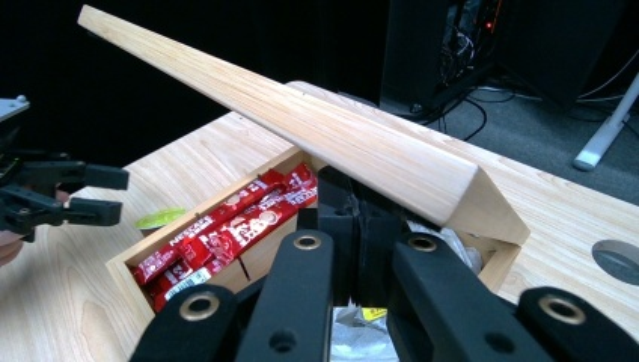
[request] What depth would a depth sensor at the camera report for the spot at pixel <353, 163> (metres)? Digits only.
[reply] 0.079
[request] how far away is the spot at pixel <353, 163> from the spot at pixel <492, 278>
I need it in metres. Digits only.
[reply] 0.193
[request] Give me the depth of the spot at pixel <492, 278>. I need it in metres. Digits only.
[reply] 0.221
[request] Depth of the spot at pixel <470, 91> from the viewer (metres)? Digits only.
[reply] 1.815
